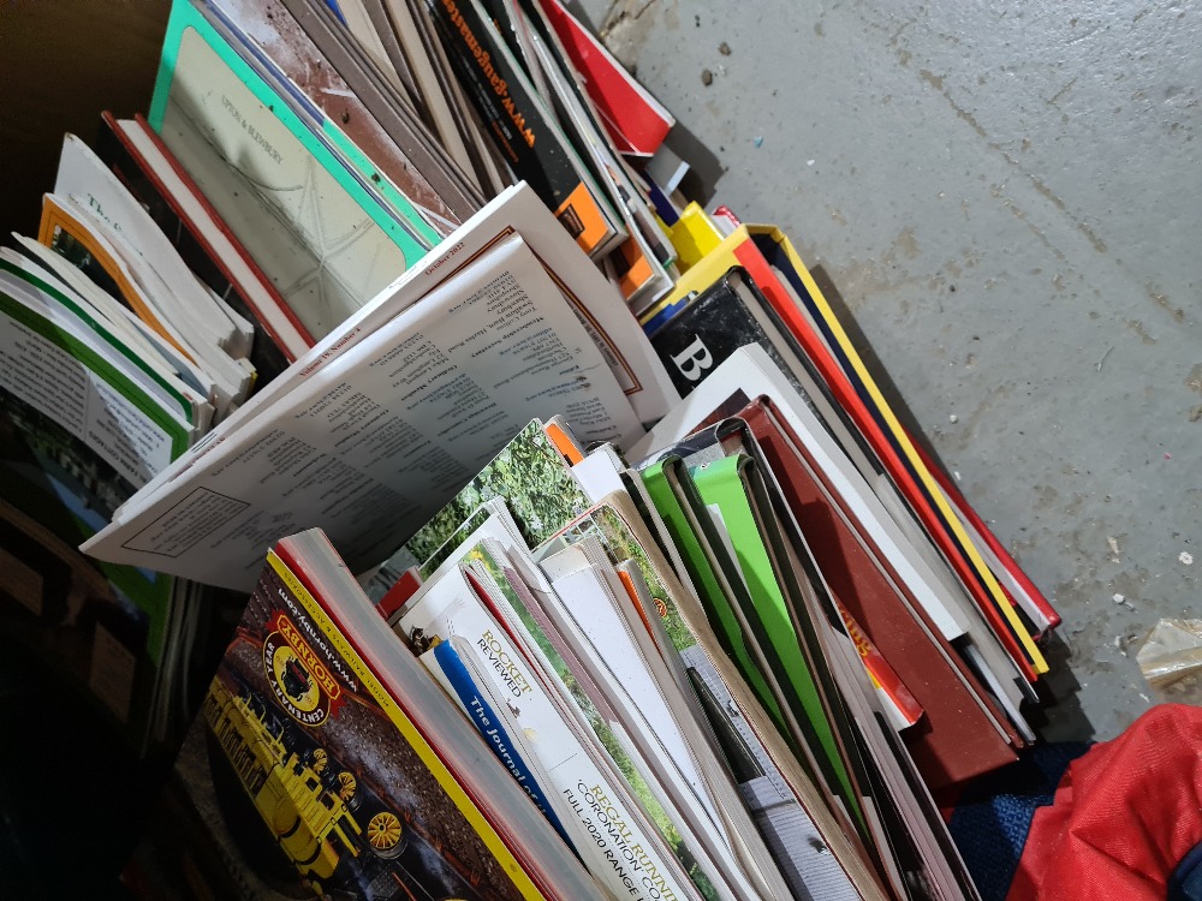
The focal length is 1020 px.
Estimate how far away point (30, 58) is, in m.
0.570
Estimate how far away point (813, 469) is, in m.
0.517
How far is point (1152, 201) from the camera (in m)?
0.542
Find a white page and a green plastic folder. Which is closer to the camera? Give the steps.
White page: pixel (382, 428), depth ≈ 51.7 cm
Green plastic folder: pixel (773, 613), depth ≈ 44.7 cm
Compare the depths: 44.7 < 51.7
Closer: green plastic folder
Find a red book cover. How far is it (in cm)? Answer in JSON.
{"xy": [881, 451], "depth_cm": 56.6}
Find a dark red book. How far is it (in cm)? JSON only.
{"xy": [890, 618], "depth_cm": 51.8}
